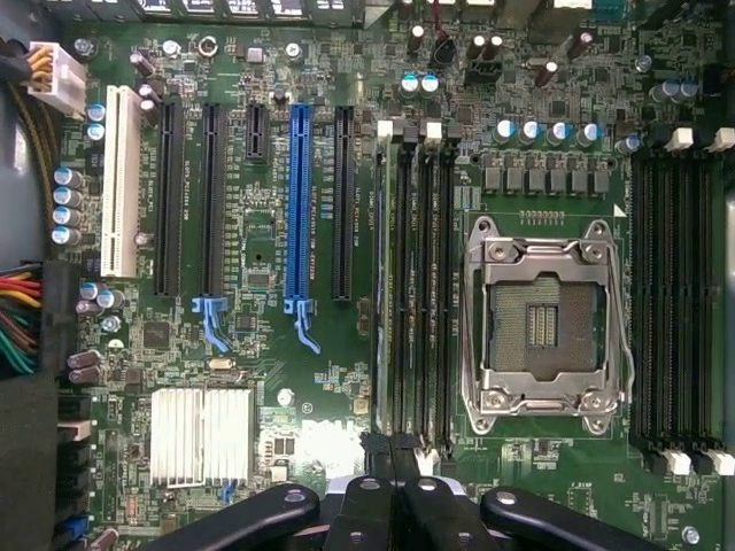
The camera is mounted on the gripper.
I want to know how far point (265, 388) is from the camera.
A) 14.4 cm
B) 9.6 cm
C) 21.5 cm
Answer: C)
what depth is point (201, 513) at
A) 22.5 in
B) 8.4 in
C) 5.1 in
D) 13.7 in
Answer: B)
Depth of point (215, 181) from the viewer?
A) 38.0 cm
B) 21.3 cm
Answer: B)
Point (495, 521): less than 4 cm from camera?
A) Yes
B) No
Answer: B)
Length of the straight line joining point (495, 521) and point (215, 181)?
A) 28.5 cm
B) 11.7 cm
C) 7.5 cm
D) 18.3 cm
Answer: D)
